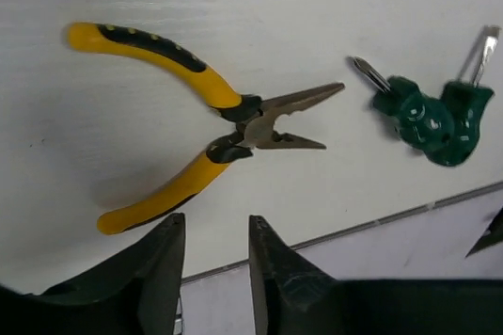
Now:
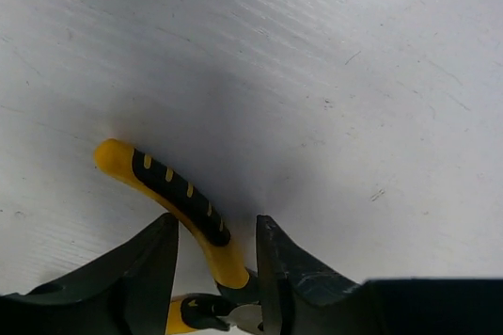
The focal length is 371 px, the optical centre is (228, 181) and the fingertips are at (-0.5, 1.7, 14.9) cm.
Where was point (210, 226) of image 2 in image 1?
[184, 57]
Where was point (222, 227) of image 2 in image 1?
[194, 57]
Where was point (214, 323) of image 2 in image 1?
[237, 151]
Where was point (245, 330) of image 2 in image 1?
[263, 148]
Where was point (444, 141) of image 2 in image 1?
out of view
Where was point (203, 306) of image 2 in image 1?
[222, 143]
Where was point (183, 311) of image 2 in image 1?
[210, 156]
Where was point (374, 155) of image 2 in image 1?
out of view
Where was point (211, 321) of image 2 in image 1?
[233, 151]
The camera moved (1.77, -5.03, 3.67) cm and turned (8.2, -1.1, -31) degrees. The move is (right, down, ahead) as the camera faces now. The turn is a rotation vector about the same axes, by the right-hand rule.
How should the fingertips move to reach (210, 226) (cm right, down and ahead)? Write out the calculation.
Match in image 1: (184, 57)
Lens distortion: small
Corrected for the turn = (184, 57) rotated by (-8.2, 1.1, 31) degrees = (246, 109)
Shift in y = 109 - 226 = -117 px
Pixels from centre = 109 - 181 = -72 px
Depth = (focal length * move down - pixels from centre * move ahead) / shift = (371 * (-5.03) - (-72) * 3.67) / (-117) = (-1866.13 - (-264.24)) / (-117) = -1601.89 / (-117) = 13.7 cm
Right of the camera = (x - centre x) * depth / focal length = (210 - 228) * 13.7 / 371 = -0.7 cm
Down from the camera = (y - centre y) * depth / focal length = (226 - 181) * 13.7 / 371 = 1.7 cm
Offset = (right, down, depth) - fingertips = (-0.7, 1.7, 13.7) - (-0.5, 1.7, 14.9) = (-0.2, 0.0, -1.2) cm
Between the fingers? yes
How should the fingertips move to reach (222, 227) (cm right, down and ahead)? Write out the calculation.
Match in image 1: (194, 57)
Lens distortion: small
Corrected for the turn = (194, 57) rotated by (-8.2, 1.1, 31) degrees = (254, 113)
Shift in y = 113 - 227 = -114 px
Pixels from centre = 113 - 181 = -68 px
Depth = (focal length * move down - pixels from centre * move ahead) / shift = (371 * (-5.03) - (-68) * 3.67) / (-114) = (-1866.13 - (-249.56)) / (-114) = -1616.57 / (-114) = 14.2 cm
Right of the camera = (x - centre x) * depth / focal length = (222 - 228) * 14.2 / 371 = -0.2 cm
Down from the camera = (y - centre y) * depth / focal length = (227 - 181) * 14.2 / 371 = 1.8 cm
Offset = (right, down, depth) - fingertips = (-0.2, 1.8, 14.2) - (-0.5, 1.7, 14.9) = (0.3, 0.1, -0.7) cm
Between the fingers? yes
